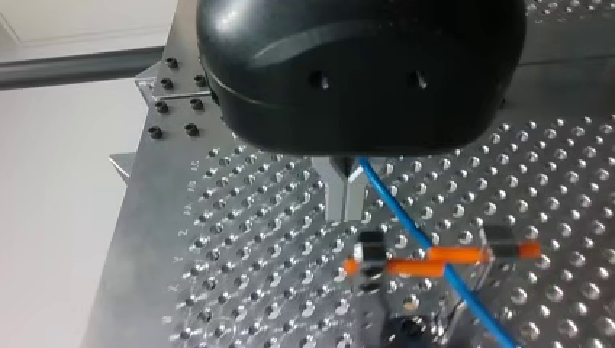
Looking at this photo, is the spot at pixel (190, 25) or the spot at pixel (325, 263) farther from where the picture was taken?

Probably the spot at pixel (190, 25).

Ranking the spot at pixel (344, 245) and the spot at pixel (435, 257) by distance from the camera, which comes out farther?

The spot at pixel (344, 245).

Which is nearest the camera out of the spot at pixel (347, 290) and the spot at pixel (501, 270)?

The spot at pixel (501, 270), it seems.

Distance from the spot at pixel (325, 263) to the spot at pixel (340, 245)?

That's roughly 1.6 centimeters.

The spot at pixel (347, 290) is how far from the spot at pixel (435, 257)?

I get 17.8 centimeters.

